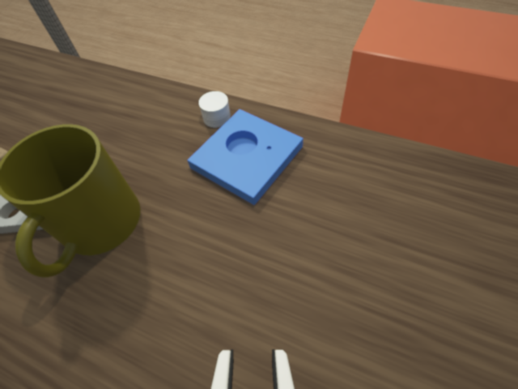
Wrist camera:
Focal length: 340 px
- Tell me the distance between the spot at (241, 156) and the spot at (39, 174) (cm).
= 19
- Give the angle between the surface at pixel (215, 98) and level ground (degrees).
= 0
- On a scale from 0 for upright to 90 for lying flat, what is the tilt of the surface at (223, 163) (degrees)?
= 90
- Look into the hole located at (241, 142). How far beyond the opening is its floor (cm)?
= 1
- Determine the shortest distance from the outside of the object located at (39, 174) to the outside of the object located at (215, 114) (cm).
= 12
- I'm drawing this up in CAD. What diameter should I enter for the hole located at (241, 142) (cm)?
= 3
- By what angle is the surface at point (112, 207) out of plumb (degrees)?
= 0
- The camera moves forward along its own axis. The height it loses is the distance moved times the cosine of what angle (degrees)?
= 34
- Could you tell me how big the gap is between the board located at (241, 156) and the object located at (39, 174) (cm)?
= 6
